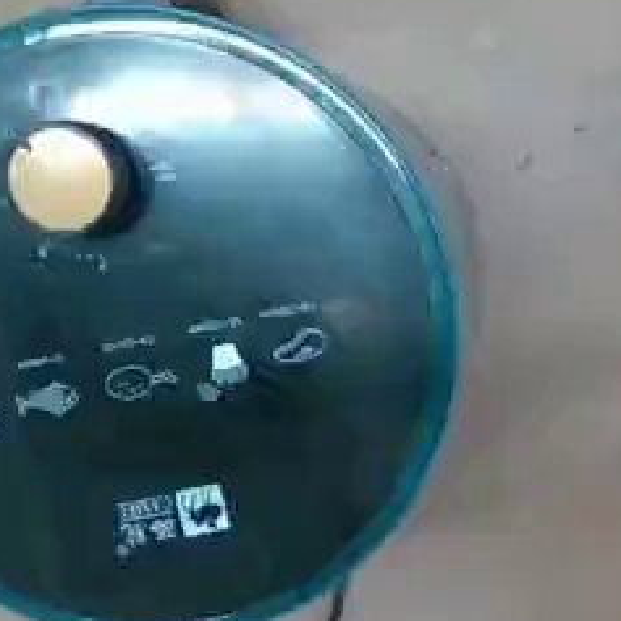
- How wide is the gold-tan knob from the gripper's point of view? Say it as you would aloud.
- three centimetres
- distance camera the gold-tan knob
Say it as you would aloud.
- thirty centimetres
